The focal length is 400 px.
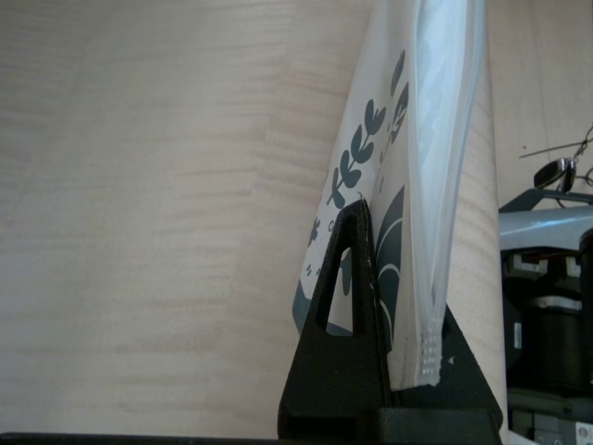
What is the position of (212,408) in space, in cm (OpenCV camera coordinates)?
(-3.5, 7.9, 17.3)

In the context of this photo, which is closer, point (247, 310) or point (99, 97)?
point (247, 310)

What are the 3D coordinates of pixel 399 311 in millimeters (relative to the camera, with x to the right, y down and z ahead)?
(20, 17, 76)

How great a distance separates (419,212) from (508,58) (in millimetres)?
1396

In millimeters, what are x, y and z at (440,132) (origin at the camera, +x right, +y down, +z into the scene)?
(30, -19, 82)

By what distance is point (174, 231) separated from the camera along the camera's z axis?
0.213 m

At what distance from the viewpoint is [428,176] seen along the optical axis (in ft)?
0.259

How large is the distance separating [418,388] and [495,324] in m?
0.133

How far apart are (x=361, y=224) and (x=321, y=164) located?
115mm

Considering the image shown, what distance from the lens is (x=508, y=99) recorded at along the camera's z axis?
1.143m

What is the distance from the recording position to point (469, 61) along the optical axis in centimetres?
8.7

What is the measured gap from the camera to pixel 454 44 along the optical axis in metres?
0.088

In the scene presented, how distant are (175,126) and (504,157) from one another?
3.476ft

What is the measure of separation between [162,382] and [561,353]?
0.702 metres

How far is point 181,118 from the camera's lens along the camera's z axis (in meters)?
0.244

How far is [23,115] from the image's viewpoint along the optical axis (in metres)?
0.263

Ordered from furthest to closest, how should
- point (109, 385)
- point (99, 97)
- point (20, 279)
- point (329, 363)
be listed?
point (99, 97), point (20, 279), point (109, 385), point (329, 363)

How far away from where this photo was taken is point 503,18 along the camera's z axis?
127.2 centimetres

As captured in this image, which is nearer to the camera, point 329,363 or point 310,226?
point 329,363

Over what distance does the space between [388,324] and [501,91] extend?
130.4 centimetres

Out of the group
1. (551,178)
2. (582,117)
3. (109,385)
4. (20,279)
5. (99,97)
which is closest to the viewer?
(109,385)

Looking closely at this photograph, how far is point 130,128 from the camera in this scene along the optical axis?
246 millimetres

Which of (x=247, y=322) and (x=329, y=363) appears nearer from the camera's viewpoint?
(x=329, y=363)
